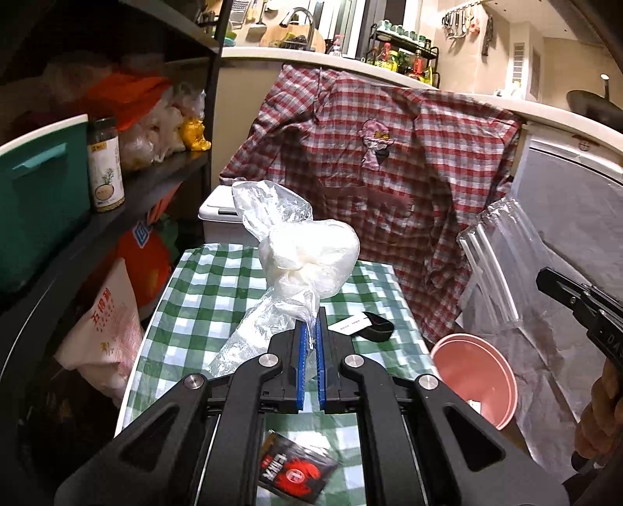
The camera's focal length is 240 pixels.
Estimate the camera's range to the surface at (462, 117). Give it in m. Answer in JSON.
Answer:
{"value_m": 0.464}
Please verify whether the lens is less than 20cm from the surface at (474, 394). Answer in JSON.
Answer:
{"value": false}
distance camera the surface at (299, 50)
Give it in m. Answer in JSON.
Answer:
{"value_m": 0.561}
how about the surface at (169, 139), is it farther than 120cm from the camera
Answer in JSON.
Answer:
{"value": false}
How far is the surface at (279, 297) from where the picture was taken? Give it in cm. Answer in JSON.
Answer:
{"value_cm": 12.5}
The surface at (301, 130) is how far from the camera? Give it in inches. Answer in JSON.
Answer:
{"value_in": 26.3}
